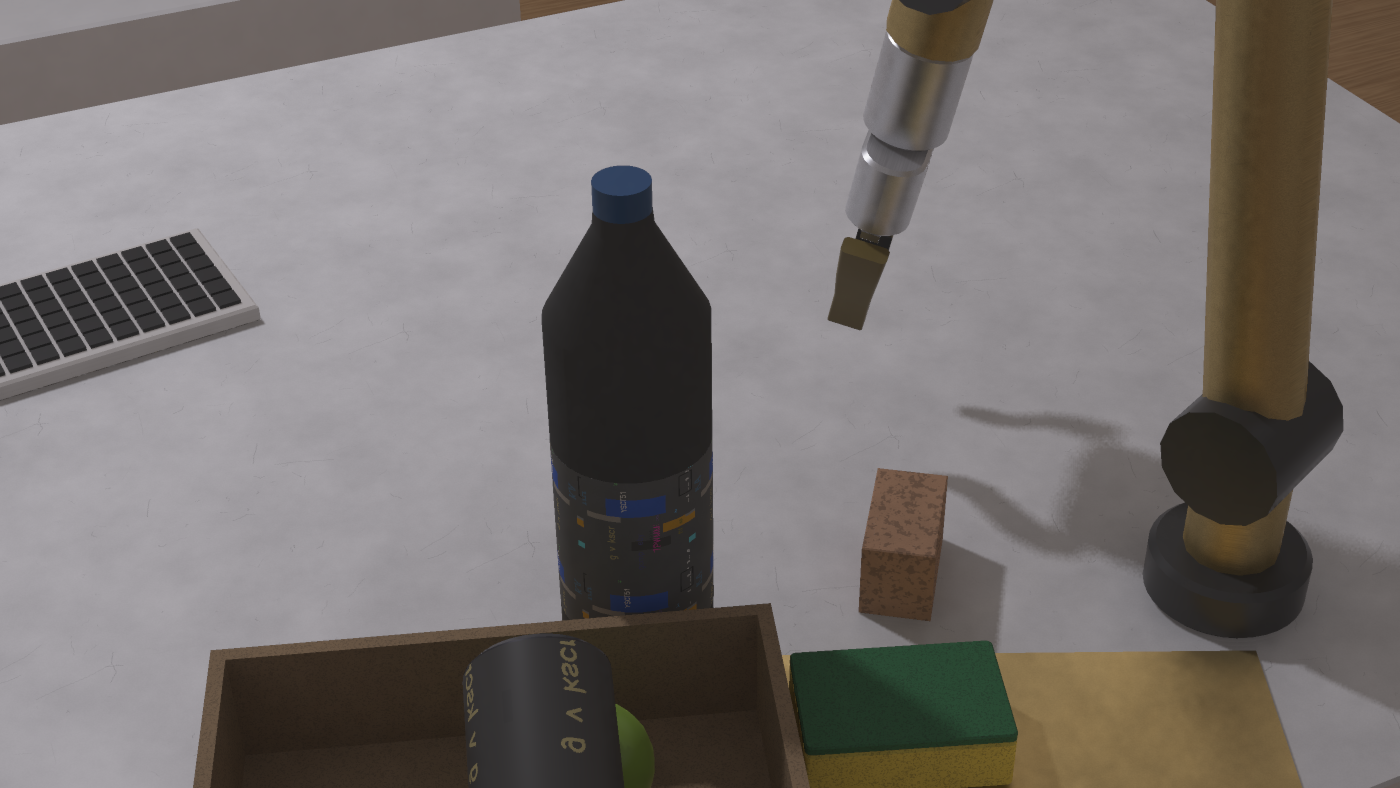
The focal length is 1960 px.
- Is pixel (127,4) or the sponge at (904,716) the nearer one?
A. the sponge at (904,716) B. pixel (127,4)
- A. the sponge at (904,716)
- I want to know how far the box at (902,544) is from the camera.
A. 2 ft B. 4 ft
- B. 4 ft
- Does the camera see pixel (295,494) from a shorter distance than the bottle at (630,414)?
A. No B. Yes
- A. No
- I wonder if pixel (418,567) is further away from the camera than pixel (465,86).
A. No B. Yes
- A. No
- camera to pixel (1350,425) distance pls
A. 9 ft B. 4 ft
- B. 4 ft
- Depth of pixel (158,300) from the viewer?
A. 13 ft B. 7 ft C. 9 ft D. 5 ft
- D. 5 ft
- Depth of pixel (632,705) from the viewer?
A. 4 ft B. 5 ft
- A. 4 ft
